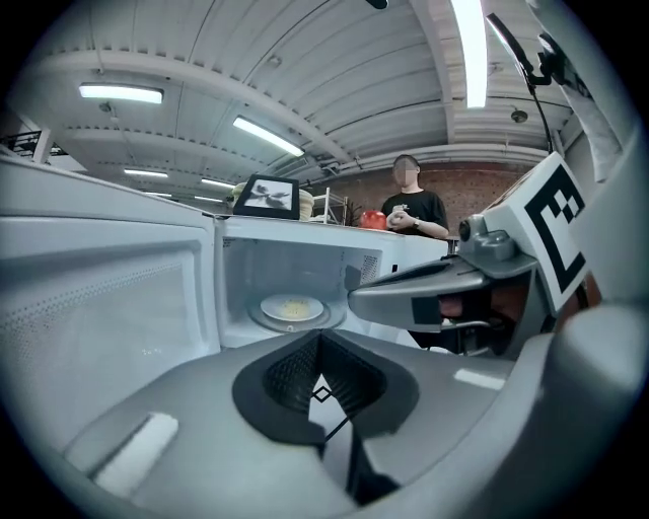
Depth of the spot at <249, 317> from the viewer? -> ~12.5 in
Does the photo show a person? -> Yes
How far is the spot at <332, 240> from where the picture was taken? -> ~10.2 in
